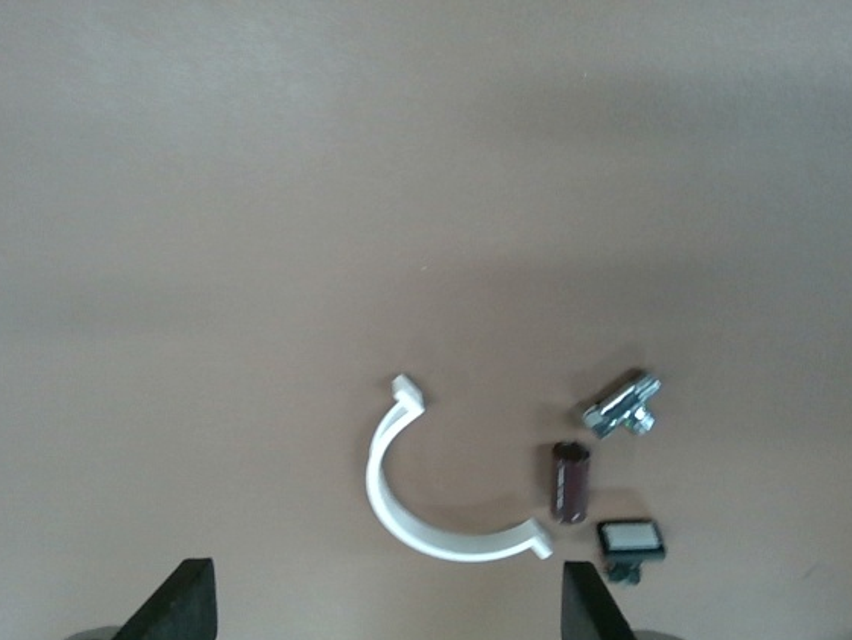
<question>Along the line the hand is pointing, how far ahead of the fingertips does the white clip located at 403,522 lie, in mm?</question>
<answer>317 millimetres</answer>
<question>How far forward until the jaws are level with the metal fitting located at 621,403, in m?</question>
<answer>0.27 metres</answer>
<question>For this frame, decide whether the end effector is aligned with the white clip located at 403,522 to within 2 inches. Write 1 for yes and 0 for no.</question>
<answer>0</answer>
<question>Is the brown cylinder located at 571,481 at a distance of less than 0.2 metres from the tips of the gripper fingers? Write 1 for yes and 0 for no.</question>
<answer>0</answer>
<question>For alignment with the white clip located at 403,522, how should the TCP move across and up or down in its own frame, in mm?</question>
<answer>left by 9 millimetres, down by 91 millimetres</answer>
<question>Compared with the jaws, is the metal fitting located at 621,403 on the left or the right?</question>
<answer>right</answer>
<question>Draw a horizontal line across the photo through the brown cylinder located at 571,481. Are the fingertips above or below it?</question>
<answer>below</answer>
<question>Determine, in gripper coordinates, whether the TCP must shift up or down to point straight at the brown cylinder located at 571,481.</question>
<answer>down</answer>
